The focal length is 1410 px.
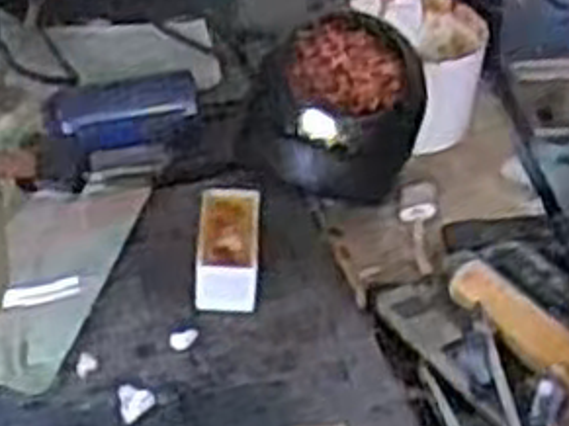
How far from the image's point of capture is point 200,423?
437 mm

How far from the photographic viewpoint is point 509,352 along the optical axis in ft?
1.55

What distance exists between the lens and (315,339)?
1.560 ft

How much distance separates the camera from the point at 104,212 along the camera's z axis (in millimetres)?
529

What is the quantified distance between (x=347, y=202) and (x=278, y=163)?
1.37 inches

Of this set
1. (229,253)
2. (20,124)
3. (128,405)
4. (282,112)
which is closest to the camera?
(20,124)

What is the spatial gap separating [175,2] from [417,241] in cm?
18.0

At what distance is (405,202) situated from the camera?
1.892 ft

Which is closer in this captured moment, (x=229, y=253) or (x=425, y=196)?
(x=229, y=253)

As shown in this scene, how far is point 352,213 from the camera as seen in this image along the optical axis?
57.1cm

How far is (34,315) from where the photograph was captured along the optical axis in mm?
468

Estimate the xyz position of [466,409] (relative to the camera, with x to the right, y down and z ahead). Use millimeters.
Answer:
(60, 65, 467)

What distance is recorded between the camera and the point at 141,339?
467mm

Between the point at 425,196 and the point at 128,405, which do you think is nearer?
the point at 128,405

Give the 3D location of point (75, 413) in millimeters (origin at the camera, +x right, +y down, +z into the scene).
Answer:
(-65, 62, 435)

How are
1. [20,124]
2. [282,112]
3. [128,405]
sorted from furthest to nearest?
[282,112] → [128,405] → [20,124]

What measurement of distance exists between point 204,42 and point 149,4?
31 millimetres

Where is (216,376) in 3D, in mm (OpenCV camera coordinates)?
(-22, 53, 456)

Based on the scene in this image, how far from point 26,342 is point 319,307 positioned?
0.10 metres

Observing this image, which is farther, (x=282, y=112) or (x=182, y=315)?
(x=282, y=112)

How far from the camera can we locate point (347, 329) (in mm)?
482

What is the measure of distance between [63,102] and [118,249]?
0.08 m

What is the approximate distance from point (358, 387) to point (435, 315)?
0.06 meters
